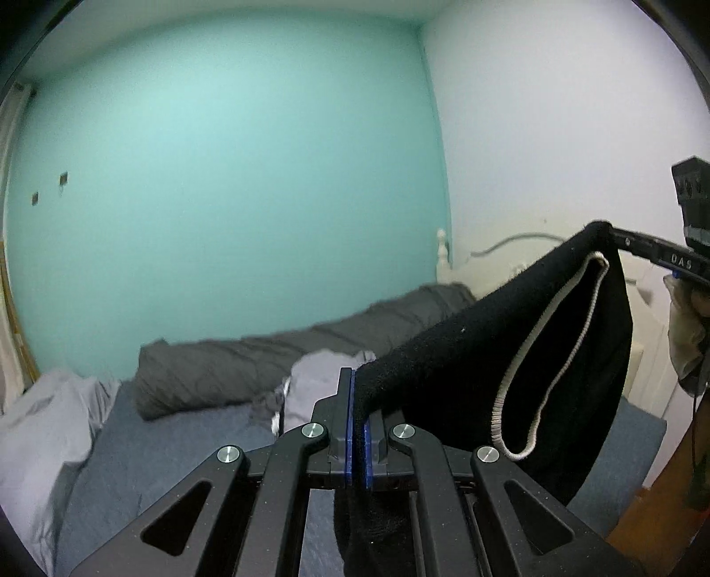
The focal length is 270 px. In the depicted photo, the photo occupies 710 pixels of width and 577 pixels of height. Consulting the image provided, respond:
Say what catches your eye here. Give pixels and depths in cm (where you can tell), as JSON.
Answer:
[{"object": "black garment", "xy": [465, 354]}, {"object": "rolled dark grey duvet", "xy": [244, 369], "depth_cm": 102.0}, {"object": "blue sheet", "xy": [177, 444], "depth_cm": 73.4}]

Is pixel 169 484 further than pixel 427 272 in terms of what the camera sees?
No

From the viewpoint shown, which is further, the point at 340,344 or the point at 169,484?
the point at 340,344

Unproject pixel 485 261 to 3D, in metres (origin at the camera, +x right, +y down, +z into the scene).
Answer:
(0.657, -0.208, 1.269)

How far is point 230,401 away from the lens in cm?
96.1

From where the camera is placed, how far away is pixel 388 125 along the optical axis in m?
1.29

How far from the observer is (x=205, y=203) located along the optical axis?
41.70 inches

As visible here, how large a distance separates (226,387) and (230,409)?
0.302ft

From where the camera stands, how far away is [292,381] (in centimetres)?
90.9

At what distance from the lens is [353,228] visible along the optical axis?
135.3 cm

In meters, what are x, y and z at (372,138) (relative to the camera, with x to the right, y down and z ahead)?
(0.090, -0.871, 1.274)

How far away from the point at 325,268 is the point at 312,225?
0.23m

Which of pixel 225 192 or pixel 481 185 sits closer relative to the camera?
pixel 225 192

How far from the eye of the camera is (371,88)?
119.5 centimetres

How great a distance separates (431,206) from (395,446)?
1.60 metres

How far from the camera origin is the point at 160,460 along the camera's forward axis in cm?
64.0

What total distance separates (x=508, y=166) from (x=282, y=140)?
1.07 m

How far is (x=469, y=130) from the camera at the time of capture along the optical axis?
1167mm
